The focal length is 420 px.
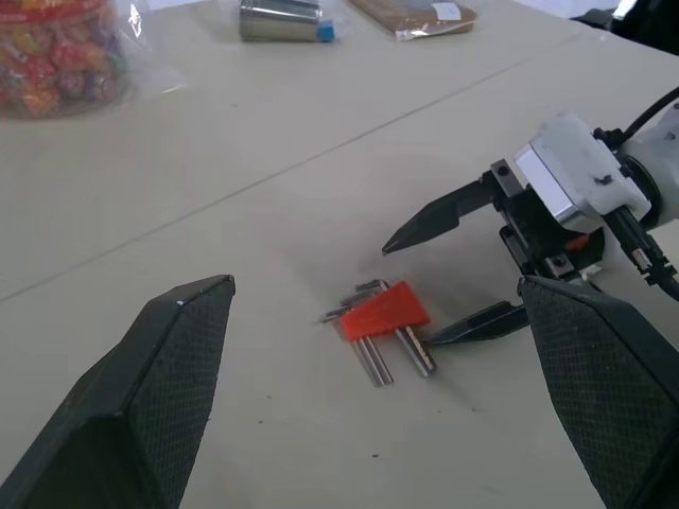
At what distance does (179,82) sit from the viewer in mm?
423

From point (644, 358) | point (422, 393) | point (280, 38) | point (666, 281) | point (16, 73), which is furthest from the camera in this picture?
point (280, 38)

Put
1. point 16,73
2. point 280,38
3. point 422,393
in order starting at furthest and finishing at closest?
point 280,38 > point 16,73 > point 422,393

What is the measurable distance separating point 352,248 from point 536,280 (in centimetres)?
18.7

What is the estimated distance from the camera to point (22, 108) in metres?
0.35

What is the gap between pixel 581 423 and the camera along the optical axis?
0.08 metres

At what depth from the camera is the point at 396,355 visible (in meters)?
0.23

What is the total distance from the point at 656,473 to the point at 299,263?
0.22 meters

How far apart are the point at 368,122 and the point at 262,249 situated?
0.19 meters

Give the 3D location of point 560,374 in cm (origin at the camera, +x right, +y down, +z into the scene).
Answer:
(4.5, 2.4, 8.5)

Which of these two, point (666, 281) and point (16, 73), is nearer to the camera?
point (666, 281)

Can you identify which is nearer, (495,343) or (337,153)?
(495,343)

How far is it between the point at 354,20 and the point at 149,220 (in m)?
0.44

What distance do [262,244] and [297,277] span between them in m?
0.04

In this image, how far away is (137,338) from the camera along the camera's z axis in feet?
0.22

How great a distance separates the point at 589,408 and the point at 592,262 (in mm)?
171

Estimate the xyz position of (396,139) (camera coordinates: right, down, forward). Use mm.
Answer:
(52, -105, 379)

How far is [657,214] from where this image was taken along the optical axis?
0.20 metres

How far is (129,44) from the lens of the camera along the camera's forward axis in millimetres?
391

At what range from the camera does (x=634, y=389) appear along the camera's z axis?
0.06m

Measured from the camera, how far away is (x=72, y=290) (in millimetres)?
244

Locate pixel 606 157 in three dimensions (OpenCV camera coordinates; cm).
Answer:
(11.0, -4.0, 17.1)
